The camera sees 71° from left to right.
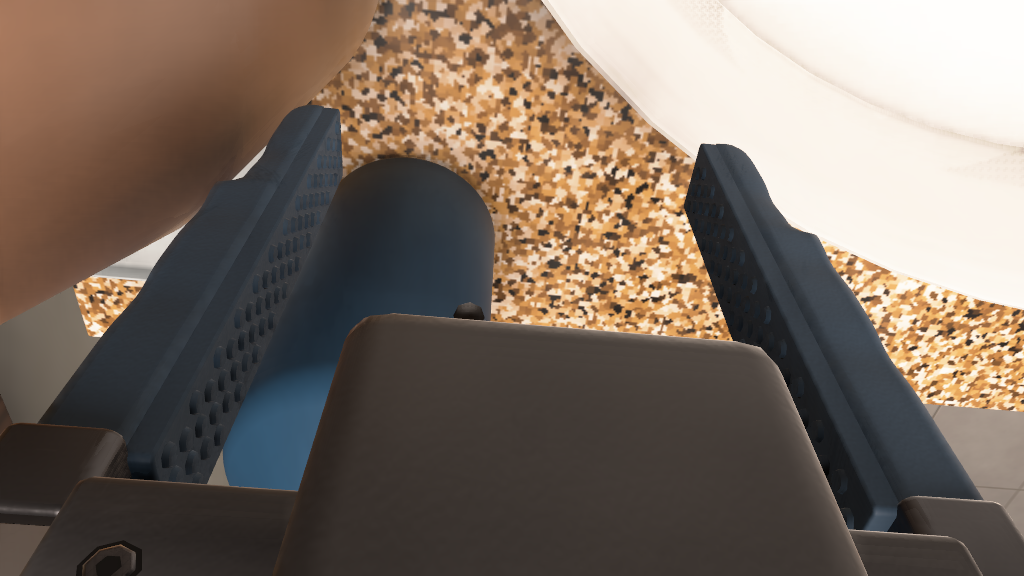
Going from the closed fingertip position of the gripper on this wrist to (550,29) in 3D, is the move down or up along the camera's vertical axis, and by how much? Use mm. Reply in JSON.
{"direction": "up", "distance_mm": 78}

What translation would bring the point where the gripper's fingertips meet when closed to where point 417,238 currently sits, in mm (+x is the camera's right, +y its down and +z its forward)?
(-38, 11, 109)

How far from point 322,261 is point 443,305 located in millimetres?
50

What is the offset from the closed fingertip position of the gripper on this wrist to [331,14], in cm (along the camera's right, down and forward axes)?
(-5.2, -4.7, 3.5)

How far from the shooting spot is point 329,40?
0.673 feet

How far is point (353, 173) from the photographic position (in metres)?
0.328

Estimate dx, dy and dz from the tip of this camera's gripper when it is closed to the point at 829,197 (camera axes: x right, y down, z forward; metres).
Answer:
(0.110, -0.002, 0.087)

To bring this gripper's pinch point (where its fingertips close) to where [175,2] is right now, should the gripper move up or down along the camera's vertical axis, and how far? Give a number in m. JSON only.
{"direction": "up", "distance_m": 0.021}

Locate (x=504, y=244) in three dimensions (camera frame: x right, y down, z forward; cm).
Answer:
(-0.4, -2.2, 36.0)

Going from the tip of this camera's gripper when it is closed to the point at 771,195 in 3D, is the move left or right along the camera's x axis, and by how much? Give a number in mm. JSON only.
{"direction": "right", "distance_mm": 85}

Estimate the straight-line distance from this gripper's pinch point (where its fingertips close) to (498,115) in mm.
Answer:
162

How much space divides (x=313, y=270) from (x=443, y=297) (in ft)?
0.163

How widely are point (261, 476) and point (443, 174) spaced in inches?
6.39

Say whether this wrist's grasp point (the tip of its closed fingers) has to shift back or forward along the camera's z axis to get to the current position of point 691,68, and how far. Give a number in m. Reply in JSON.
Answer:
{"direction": "forward", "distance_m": 0.075}

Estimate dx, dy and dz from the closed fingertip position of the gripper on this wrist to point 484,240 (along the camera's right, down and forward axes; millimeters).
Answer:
(-14, 9, 151)

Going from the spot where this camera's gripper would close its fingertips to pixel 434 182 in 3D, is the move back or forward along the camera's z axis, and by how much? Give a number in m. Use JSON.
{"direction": "forward", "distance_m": 0.148}

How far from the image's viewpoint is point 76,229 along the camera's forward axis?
117 mm

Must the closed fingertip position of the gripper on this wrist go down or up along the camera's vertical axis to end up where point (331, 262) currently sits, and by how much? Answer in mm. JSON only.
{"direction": "down", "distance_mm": 21}

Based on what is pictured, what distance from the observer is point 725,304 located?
0.450ft

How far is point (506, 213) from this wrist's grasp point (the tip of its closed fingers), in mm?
184
